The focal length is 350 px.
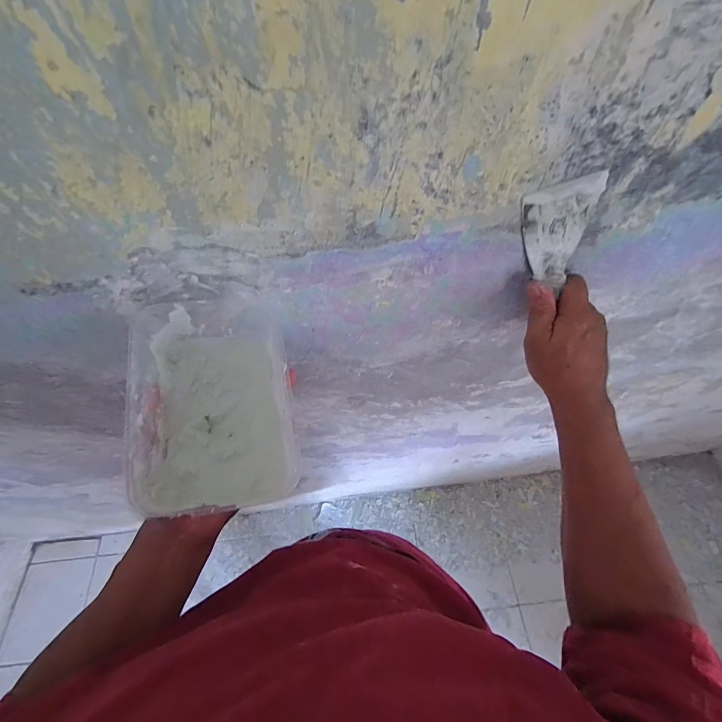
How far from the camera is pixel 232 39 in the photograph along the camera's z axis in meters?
0.18

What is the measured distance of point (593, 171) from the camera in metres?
0.27

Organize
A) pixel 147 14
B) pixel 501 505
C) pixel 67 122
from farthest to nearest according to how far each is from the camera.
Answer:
pixel 501 505
pixel 67 122
pixel 147 14

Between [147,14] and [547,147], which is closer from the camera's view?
[147,14]

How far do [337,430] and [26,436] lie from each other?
0.50 m

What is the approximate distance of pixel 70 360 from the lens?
1.318 ft

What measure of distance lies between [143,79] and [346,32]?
4.31 inches

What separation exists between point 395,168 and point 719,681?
1.393ft

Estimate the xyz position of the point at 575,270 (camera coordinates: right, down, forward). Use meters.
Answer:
(0.221, -0.093, 0.360)

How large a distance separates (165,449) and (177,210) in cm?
18.8

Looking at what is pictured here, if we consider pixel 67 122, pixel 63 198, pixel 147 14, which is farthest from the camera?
pixel 63 198

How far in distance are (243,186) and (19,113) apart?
11.7cm

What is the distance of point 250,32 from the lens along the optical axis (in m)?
0.18

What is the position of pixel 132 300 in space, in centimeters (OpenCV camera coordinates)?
(-20.9, -5.5, 32.0)

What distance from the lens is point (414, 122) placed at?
22.3 cm

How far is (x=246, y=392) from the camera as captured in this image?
32.9 centimetres

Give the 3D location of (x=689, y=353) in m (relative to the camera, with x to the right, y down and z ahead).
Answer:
(0.533, -0.012, 0.568)

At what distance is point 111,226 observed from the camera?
25.5 cm

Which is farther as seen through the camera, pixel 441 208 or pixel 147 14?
pixel 441 208

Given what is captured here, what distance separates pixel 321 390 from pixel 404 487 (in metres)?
0.92

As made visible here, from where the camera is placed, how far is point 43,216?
243mm

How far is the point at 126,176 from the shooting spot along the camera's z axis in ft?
0.74

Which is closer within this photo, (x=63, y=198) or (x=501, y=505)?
(x=63, y=198)
